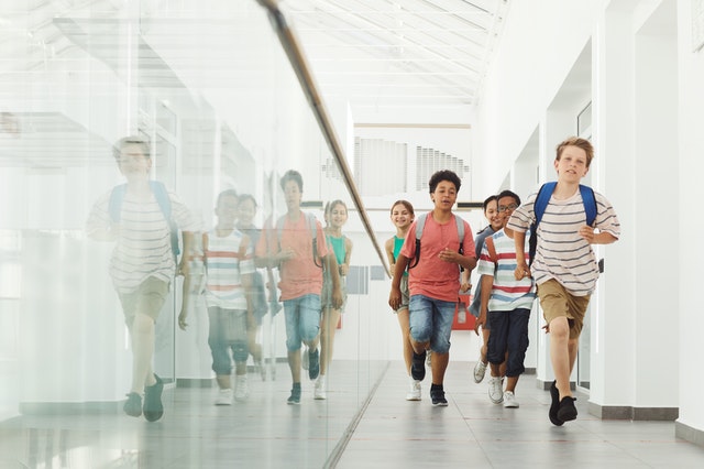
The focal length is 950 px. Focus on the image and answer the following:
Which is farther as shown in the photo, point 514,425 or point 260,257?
point 514,425

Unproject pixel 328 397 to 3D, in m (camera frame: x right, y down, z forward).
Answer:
(-0.09, 0.60, 3.50)

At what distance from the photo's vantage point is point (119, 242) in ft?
3.43

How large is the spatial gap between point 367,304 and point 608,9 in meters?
2.92

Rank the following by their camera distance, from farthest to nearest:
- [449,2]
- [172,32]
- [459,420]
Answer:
1. [449,2]
2. [459,420]
3. [172,32]

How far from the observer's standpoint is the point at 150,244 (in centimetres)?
117

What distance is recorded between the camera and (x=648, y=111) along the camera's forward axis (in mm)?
5801

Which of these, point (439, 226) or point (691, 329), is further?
point (439, 226)

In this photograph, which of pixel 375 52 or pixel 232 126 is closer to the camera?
pixel 232 126

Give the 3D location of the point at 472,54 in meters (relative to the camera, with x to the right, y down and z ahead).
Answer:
(2.46, -3.67, 19.41)

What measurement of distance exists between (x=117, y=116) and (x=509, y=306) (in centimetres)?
579

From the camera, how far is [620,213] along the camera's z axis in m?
5.78

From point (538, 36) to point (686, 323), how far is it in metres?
6.35

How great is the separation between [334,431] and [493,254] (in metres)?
3.26

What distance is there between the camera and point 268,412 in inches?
84.0

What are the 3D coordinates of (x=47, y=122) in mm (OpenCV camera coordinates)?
(-284, -104, 888)

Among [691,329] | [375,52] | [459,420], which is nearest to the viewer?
[691,329]

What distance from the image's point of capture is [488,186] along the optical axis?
19125 millimetres

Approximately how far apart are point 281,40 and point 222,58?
0.75m

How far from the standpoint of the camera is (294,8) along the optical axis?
19531mm

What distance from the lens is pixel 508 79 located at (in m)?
14.4

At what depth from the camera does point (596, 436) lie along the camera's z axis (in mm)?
4789

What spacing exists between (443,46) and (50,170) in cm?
1846
